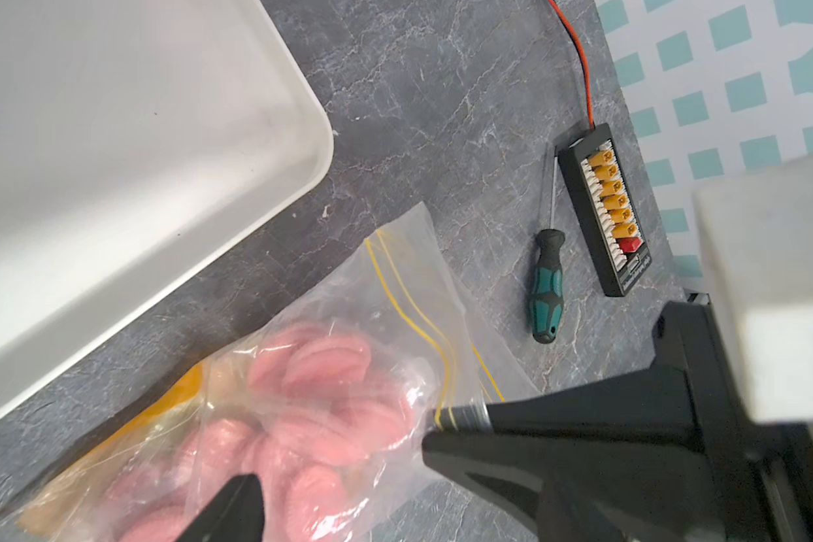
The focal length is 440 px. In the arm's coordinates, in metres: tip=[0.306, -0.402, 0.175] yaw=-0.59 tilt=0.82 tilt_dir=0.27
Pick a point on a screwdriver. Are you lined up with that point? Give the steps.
Screwdriver: at (549, 277)
Spot straight below the gripper: (226, 398)
Offset right in the picture ≈ 0.244 m
Offset up in the picture ≈ 0.063 m
Picture right, in the arm's axes = (cos(yaw), sin(yaw)) = (cos(-0.59), sin(-0.59)) = (0.831, -0.556)
Picture up, in the arm's axes = (-sin(yaw), cos(yaw)) = (0.556, 0.831)
Move = offset right * picture right + offset up * picture up = 0.244 * (0.831, -0.556) + 0.063 * (0.556, 0.831) = (0.238, -0.083) m
Goal = tip + move = (0.306, -0.402) + (0.238, -0.083) = (0.544, -0.485) m
Distance to move = sqrt(0.238^2 + (-0.083)^2) = 0.252 m
Lined up (within 0.02 m)? 0.252 >= 0.02, so no
